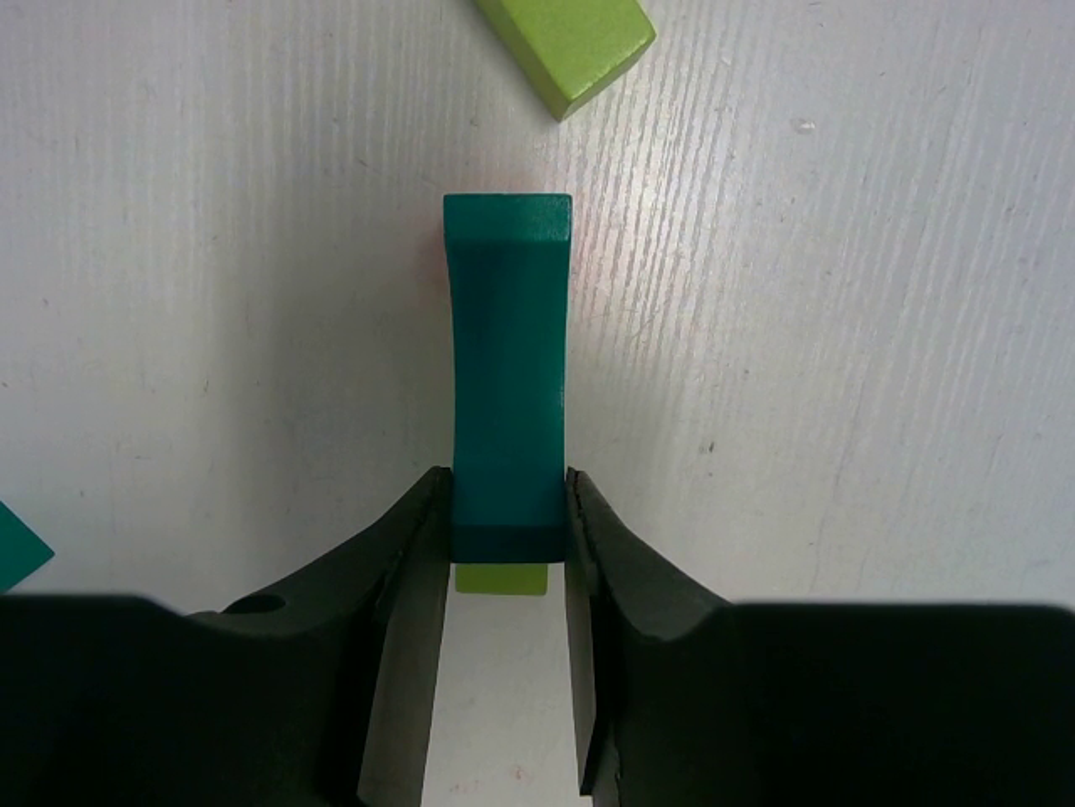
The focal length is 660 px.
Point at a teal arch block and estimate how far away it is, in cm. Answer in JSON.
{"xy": [509, 242], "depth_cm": 13.1}
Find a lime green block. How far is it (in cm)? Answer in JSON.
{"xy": [573, 46], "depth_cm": 14.2}
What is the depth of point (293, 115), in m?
0.165
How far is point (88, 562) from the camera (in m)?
0.195
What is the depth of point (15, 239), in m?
0.170
